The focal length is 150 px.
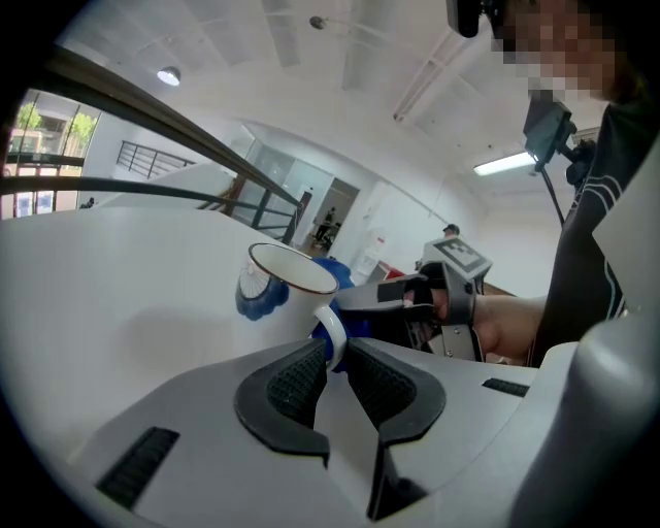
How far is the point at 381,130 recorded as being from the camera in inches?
95.49

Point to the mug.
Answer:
(286, 284)

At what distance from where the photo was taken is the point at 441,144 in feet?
7.852

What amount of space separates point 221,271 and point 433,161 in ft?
12.860

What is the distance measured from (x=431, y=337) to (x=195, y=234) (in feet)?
1.536

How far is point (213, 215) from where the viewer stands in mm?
480

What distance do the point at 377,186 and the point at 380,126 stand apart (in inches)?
47.97

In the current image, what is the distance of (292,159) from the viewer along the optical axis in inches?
159.96

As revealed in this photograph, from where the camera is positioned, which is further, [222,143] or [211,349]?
[222,143]

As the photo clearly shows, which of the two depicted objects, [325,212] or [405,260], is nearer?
[405,260]

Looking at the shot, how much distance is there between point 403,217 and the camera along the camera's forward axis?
2.897m

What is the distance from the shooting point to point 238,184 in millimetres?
2604

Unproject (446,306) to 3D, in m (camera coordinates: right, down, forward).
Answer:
(0.107, 0.041, 0.130)

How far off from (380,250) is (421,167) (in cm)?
194.1

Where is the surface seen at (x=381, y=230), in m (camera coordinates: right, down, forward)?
(0.849, -0.621, 2.777)

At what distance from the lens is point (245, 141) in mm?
3274

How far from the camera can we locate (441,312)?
132mm

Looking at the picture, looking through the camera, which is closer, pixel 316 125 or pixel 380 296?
pixel 380 296
